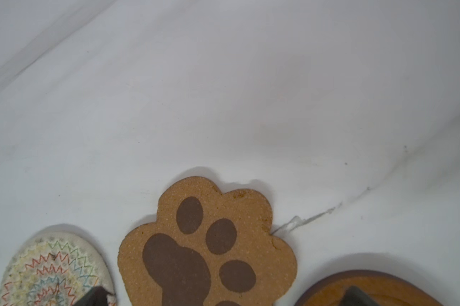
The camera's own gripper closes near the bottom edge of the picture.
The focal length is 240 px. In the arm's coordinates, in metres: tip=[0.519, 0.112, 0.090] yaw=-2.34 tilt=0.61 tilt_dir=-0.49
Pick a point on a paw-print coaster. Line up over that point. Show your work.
Paw-print coaster: at (204, 268)
Spot straight below the gripper: (239, 255)
Error right in the picture ~ -0.025 m
Error up in the picture ~ -0.009 m
Picture right, in the arm's axes = (cos(yaw), sin(yaw)) = (cos(-2.34), sin(-2.34)) = (-0.696, -0.718)
Picture up, in the arm's axes = (-sin(yaw), cos(yaw)) = (0.718, -0.696)
Move = error right * picture right + error up * picture up = -0.025 * (-0.696, -0.718) + (-0.009) * (0.718, -0.696) = (0.011, 0.024) m
Target = tip + move = (0.519, 0.112) + (0.011, 0.024) = (0.530, 0.136) m
Distance to move = sqrt(0.011**2 + 0.024**2) = 0.026 m
Already lined up (within 0.02 m)? 0.026 >= 0.02, so no
